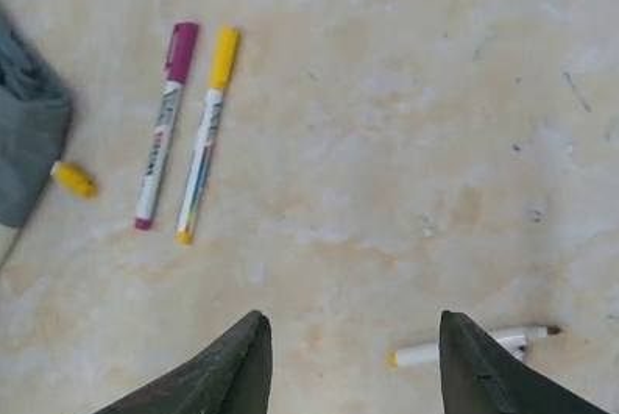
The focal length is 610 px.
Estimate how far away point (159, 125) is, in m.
0.400
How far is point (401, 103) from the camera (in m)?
0.337
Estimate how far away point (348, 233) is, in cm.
34.3
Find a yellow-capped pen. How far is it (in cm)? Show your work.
Position in the image: (228, 35)
Opposite edges: (183, 242), (230, 28)
Apparent size = √((230 - 183)² + (242 - 28)²) = 219 px
Real size ≈ 13.8 cm
Depth = focal length × real size / apparent size = 610 × 13.8 / 219 = 38.4 cm
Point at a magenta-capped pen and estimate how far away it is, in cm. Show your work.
Position in the image: (183, 35)
Opposite edges: (137, 228), (187, 22)
Apparent size = √((187 - 137)² + (228 - 22)²) = 212 px
Real size ≈ 14.0 cm
Depth = focal length × real size / apparent size = 610 × 14.0 / 212 = 40.3 cm
